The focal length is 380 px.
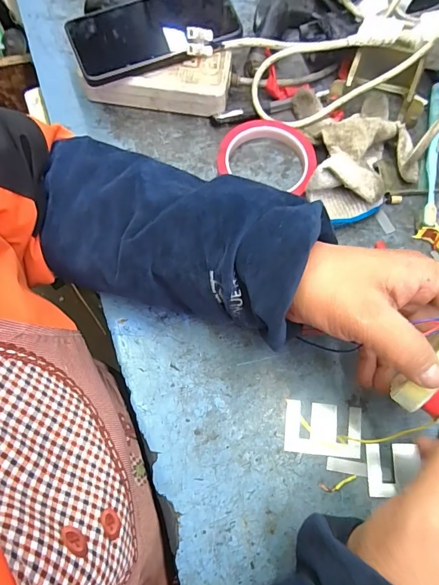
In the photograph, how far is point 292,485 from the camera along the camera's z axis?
294mm

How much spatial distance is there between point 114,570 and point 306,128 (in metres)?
0.434

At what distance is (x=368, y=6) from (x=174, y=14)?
233 mm

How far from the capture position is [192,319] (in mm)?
359

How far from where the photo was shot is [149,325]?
1.175 ft

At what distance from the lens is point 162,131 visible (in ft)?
1.488

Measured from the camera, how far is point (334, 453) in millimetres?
304

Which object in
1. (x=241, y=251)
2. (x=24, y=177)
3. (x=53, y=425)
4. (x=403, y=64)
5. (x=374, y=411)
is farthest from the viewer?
(x=403, y=64)

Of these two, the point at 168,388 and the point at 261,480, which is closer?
the point at 261,480

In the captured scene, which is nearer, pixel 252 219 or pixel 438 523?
pixel 438 523

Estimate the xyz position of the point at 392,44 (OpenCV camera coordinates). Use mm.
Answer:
(172, -230, 434)

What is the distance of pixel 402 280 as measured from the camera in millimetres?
240

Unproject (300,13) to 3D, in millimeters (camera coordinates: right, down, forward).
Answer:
(92, -292, 499)

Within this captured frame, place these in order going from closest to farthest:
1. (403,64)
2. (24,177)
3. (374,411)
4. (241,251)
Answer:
(241,251) < (24,177) < (374,411) < (403,64)

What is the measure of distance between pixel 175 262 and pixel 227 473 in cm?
17.6

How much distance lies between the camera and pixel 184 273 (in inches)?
10.77

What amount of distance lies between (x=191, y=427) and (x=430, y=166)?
348 mm

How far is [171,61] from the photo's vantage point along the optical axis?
440mm

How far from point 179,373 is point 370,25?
386mm

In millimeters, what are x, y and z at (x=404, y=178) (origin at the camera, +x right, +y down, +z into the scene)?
(186, -103, 410)

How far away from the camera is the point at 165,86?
44.0cm

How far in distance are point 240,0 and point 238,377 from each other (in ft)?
1.516

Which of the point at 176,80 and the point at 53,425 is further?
the point at 176,80
